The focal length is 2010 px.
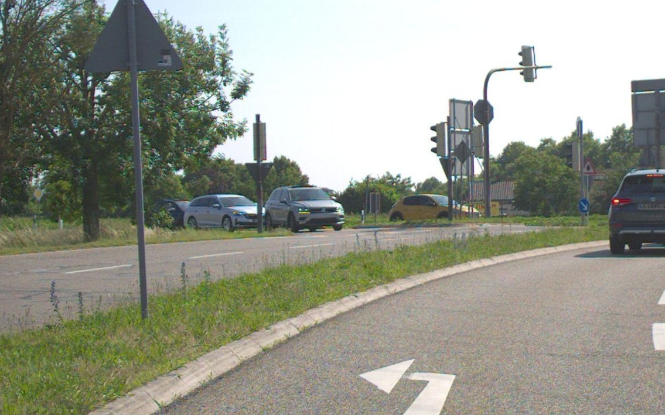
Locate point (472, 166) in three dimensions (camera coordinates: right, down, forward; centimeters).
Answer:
(482, -140, 6913)

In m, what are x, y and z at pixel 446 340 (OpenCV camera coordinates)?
(0.99, 1.16, 17.49)

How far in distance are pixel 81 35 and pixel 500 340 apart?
2498 centimetres

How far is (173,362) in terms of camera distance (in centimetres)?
1411

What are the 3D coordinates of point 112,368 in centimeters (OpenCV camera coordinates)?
(-144, 105, 1320)

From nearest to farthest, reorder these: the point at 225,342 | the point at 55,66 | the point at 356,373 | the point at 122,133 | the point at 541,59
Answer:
1. the point at 356,373
2. the point at 225,342
3. the point at 55,66
4. the point at 122,133
5. the point at 541,59

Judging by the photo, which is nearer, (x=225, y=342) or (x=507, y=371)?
(x=507, y=371)

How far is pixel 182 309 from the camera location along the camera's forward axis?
18.5m

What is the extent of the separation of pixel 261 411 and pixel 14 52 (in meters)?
29.3

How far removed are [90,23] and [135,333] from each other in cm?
3366

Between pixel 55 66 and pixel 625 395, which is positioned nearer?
pixel 625 395

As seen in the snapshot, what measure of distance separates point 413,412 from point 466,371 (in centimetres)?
260

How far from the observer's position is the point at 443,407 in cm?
1260

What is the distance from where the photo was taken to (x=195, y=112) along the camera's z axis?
1857 inches

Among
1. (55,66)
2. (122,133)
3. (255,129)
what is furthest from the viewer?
(255,129)

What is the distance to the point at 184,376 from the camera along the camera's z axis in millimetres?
13474

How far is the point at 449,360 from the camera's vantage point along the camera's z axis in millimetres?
15628

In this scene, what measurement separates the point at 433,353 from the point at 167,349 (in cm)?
242

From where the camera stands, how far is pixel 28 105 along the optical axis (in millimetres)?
41743

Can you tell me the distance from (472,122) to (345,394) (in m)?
56.2

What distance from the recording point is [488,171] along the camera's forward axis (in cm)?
7034

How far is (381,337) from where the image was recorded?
17892 mm

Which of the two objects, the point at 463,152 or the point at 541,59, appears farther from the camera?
the point at 541,59
